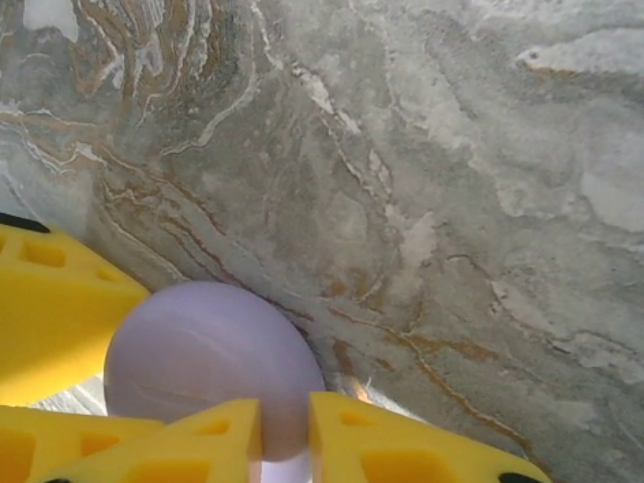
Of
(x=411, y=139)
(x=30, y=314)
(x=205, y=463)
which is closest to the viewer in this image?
(x=205, y=463)

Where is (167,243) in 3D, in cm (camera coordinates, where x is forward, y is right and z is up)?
(12.2, -3.6, 0.0)

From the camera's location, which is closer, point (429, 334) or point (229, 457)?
point (229, 457)

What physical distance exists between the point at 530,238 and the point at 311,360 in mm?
45

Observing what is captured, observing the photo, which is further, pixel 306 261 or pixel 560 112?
pixel 306 261

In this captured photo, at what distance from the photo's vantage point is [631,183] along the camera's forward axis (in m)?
0.077

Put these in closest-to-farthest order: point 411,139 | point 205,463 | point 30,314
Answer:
1. point 205,463
2. point 411,139
3. point 30,314

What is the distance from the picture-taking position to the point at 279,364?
3.77 inches

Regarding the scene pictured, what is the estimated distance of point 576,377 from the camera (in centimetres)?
8.7

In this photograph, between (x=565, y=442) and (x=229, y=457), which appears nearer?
(x=229, y=457)

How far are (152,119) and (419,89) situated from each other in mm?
61

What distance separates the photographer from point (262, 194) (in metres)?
0.106

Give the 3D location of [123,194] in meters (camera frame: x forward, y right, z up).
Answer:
(0.125, -0.048, 0.011)

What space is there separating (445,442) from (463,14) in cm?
6.2

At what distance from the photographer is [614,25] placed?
7.3 cm

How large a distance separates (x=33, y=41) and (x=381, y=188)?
0.326 feet

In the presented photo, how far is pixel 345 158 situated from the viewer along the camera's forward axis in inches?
3.77

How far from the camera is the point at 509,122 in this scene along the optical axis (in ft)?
0.269

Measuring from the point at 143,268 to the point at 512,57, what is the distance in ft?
0.304

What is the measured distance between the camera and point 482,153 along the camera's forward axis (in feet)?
0.278

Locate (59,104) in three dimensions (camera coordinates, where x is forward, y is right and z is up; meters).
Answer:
(0.128, -0.067, 0.035)

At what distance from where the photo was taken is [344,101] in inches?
3.67
